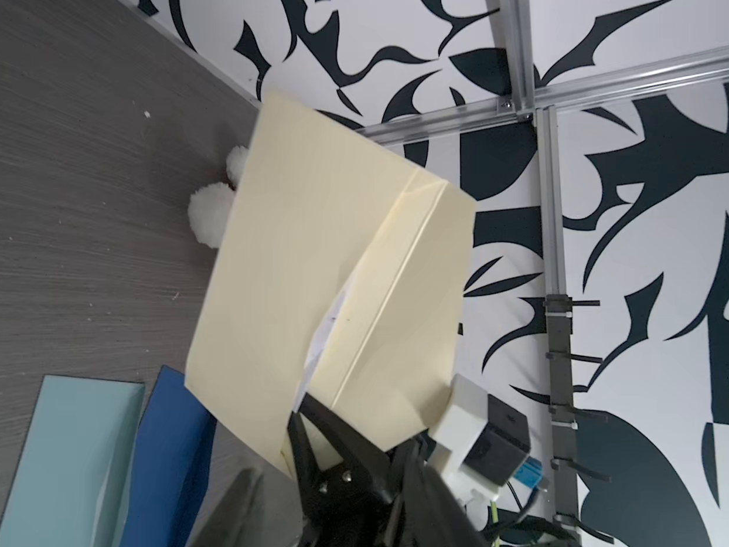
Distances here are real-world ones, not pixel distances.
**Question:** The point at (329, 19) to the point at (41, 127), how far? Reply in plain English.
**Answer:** It's about 371 millimetres.

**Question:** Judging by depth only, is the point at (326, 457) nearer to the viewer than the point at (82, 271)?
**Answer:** yes

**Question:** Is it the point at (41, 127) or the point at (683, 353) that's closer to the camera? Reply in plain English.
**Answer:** Looks like the point at (41, 127).

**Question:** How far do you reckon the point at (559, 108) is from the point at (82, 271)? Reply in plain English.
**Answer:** 753 millimetres or so.

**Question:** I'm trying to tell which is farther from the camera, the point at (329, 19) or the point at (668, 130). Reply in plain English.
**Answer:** The point at (668, 130) is the farther one.

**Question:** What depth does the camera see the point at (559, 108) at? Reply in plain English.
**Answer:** I'd estimate 707 millimetres.

